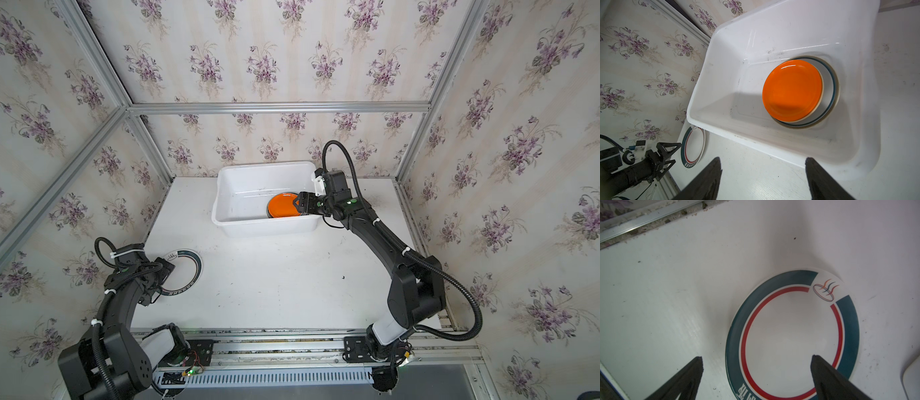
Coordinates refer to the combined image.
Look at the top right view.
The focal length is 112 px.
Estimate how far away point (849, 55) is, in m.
0.29
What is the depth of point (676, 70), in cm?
61.8
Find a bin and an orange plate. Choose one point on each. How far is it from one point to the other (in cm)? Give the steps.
Bin: at (731, 97), depth ~ 45.9 cm
Orange plate: at (792, 91), depth ~ 28.5 cm
Difference in the image plane ~ 20.0 cm
Depth difference = 45.9 - 28.5 = 17.4 cm
Distance = sqrt(difference in the image plane**2 + depth difference**2) = sqrt(20.0**2 + 17.4**2) = 26.5 cm
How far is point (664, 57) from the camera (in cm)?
57.2
